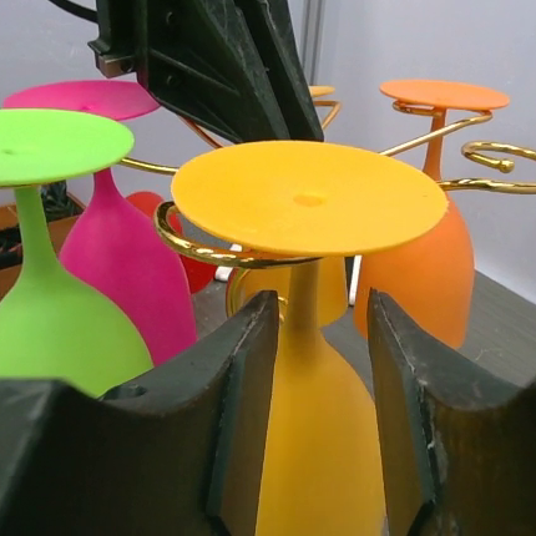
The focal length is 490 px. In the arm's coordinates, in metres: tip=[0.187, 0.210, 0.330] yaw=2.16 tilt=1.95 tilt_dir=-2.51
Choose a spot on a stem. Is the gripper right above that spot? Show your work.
Stem: at (40, 261)
Where the gripper would land: (321, 301)
Error right in the picture ≈ -0.110 m
Error up in the picture ≈ 0.043 m
Picture right, in the arm's axes = (cos(yaw), sin(yaw)) = (cos(2.16), sin(2.16)) = (-0.556, 0.831)
Picture up, in the arm's axes = (-sin(yaw), cos(yaw)) = (-0.831, -0.556)
Move = error right · picture right + error up · picture up = -0.110 · (-0.556, 0.831) + 0.043 · (-0.831, -0.556) = (0.025, -0.115) m
Goal = tip + move = (0.187, 0.210) + (0.025, -0.115) = (0.212, 0.095) m
Length of the move = √(0.025² + (-0.115)²) = 0.118 m
Lined up (within 0.02 m)? 0.118 ≥ 0.02, so no
